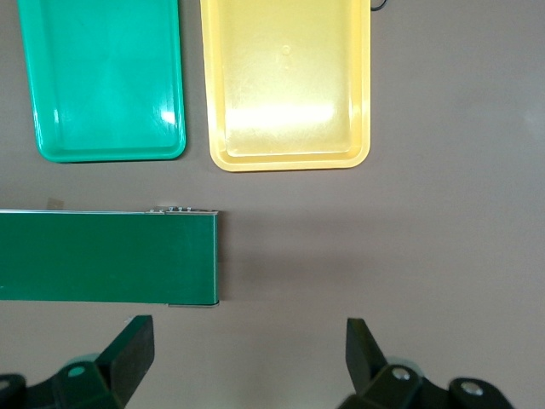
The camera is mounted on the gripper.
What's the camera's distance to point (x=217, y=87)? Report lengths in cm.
55.1 cm or so.
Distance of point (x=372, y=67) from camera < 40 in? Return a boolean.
true
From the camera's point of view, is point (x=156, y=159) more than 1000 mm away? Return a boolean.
false
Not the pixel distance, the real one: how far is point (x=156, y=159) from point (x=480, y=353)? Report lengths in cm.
Just about 69.6 cm.
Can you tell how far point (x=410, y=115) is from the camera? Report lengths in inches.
Approximately 21.9 in.
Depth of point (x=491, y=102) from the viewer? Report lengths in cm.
It's 55.0 cm away.
